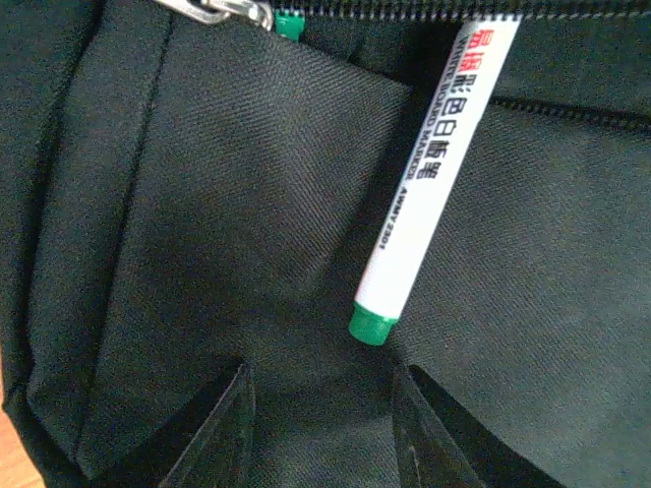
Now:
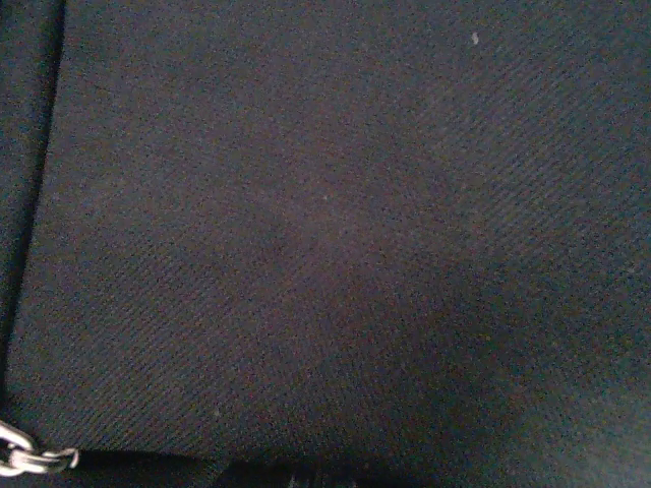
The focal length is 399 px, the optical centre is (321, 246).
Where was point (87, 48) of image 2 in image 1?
out of view
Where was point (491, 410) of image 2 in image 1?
out of view
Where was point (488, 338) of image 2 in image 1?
out of view
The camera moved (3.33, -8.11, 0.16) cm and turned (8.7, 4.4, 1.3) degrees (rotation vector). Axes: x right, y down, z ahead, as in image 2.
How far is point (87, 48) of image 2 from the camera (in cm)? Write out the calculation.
In image 1: out of view, so can't triangulate
Depth by eye: about 12.0 cm
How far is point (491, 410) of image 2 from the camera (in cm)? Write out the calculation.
In image 1: out of view, so can't triangulate
Depth by eye: about 7.5 cm
